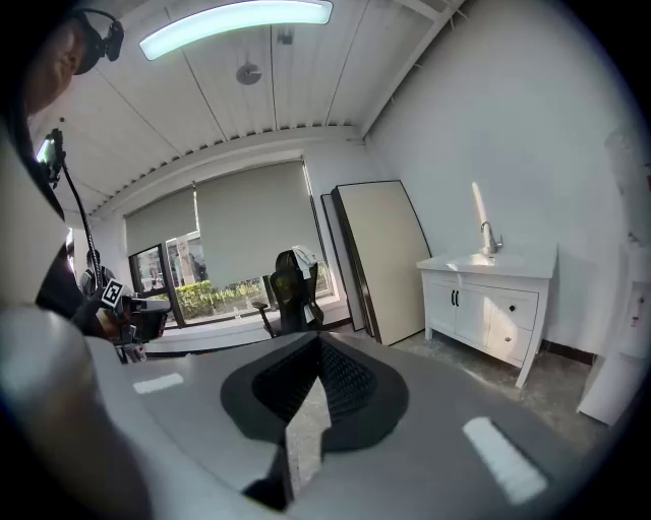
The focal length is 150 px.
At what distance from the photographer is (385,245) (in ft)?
5.24

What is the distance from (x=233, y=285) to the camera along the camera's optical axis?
210.8 cm

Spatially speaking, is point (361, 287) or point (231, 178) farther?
point (231, 178)

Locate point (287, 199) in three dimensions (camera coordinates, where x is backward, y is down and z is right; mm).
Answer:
(-2199, -864, -512)

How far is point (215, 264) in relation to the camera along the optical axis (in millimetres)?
2001

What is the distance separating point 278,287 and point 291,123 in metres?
2.24

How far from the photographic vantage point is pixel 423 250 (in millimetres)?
1633

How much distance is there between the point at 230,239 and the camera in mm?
2040

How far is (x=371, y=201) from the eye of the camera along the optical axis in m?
1.70

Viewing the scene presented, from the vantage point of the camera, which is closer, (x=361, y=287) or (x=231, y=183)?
(x=361, y=287)

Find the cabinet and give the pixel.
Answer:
(488, 310)

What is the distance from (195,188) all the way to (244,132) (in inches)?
45.46

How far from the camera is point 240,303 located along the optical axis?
213.6cm

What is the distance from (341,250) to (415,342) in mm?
1341

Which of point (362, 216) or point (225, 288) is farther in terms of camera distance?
point (225, 288)

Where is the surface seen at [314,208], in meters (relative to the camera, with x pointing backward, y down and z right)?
(-2.249, -0.728, -0.101)

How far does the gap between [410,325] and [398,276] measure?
551mm

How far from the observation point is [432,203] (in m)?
1.44
